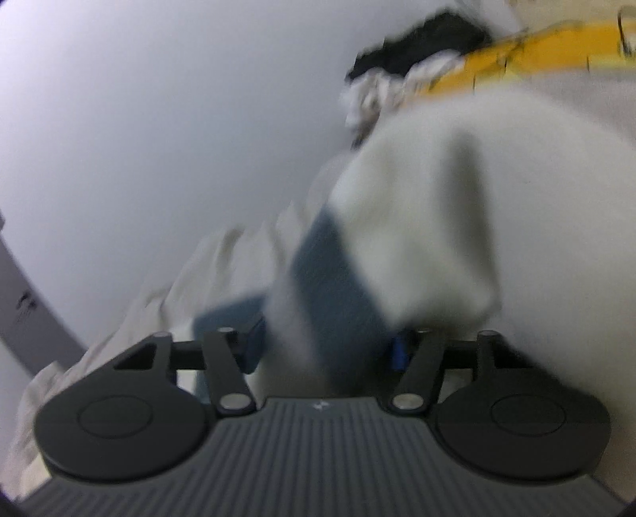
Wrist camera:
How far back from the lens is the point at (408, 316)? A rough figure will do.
~0.10 m
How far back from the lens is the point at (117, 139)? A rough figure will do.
~0.82 m
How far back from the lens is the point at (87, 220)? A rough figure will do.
~0.91 m
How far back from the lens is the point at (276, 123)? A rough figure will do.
~0.89 m
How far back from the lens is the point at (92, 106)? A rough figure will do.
~0.74 m
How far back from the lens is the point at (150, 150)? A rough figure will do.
~0.85 m
